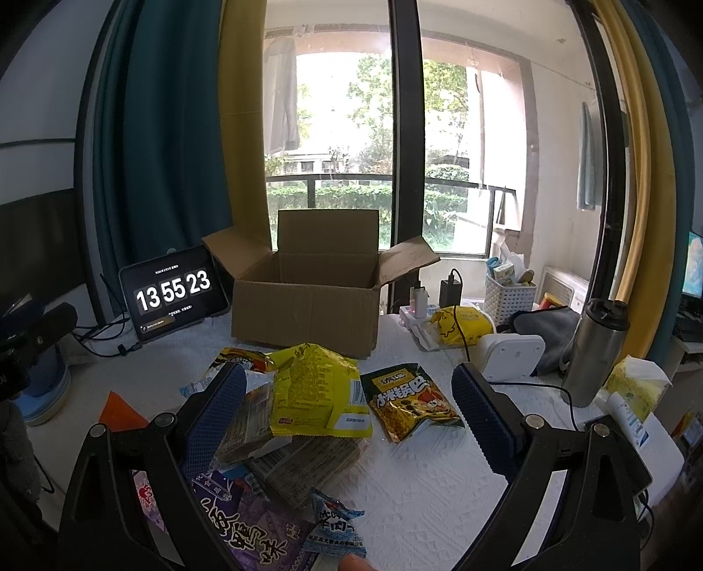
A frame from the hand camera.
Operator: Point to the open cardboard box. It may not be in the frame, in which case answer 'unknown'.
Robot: (308, 308)
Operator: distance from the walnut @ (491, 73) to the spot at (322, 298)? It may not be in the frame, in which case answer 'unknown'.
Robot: unknown
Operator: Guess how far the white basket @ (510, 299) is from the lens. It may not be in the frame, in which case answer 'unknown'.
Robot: 19.4 inches
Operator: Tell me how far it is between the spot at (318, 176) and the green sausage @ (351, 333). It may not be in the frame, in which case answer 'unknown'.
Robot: unknown
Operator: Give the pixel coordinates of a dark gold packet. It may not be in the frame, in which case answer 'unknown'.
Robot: (409, 404)
